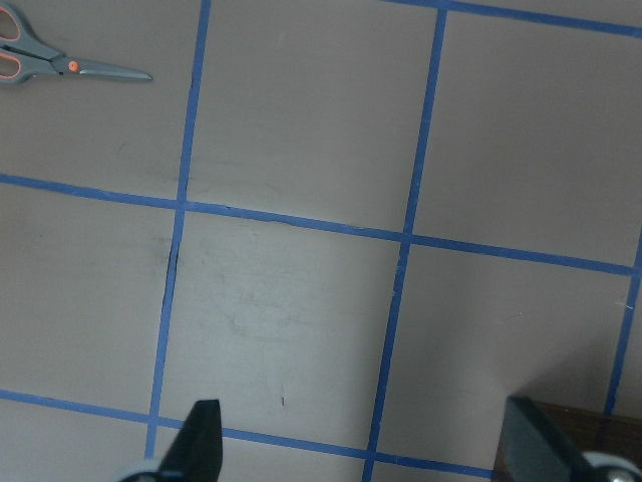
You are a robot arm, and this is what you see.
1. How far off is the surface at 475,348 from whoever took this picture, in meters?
0.491 m
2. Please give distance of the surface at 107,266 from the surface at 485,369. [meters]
0.418 m
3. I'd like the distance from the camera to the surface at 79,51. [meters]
0.484 m
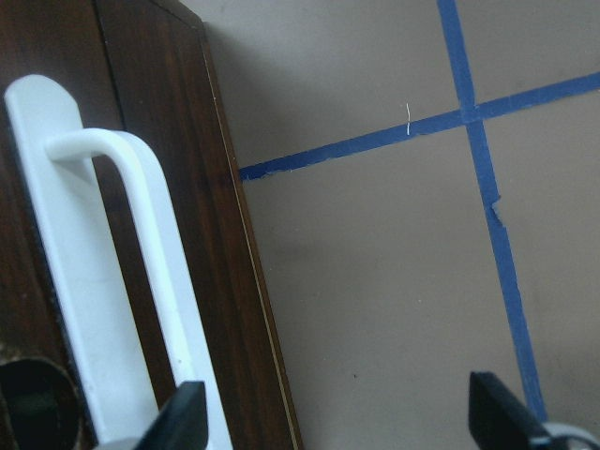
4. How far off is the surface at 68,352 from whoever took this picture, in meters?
0.136 m
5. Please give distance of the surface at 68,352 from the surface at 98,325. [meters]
0.012 m
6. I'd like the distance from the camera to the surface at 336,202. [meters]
0.287 m
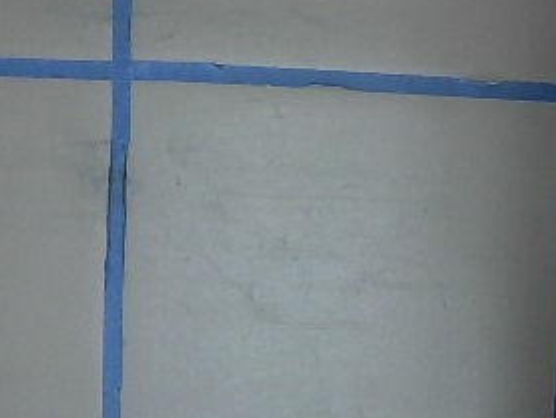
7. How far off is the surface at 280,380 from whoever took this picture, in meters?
0.512 m
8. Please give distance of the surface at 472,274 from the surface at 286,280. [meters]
0.098 m
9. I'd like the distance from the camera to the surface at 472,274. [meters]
0.482 m
